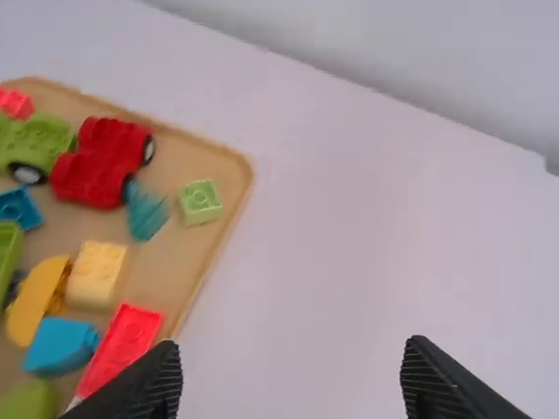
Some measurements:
- Guess how far the point at 379,264 is from the lens. Roughly is fine.
- Roughly 35 cm
- Relative to the point at 164,329, how far back does the point at 342,191 sit? Roughly is fine.
- Roughly 11 cm
- What is the depth separation between the point at 529,338 and the point at 411,5, the farther of the two? Roughly is fine.
- Roughly 10 cm
- Based on this photo, what's the distance between the point at 411,5 and the point at 379,264? Roughly is fine.
- Roughly 30 cm
- Tell me: the point at 89,241 or the point at 384,112, which is nearer the camera?
- The point at 89,241
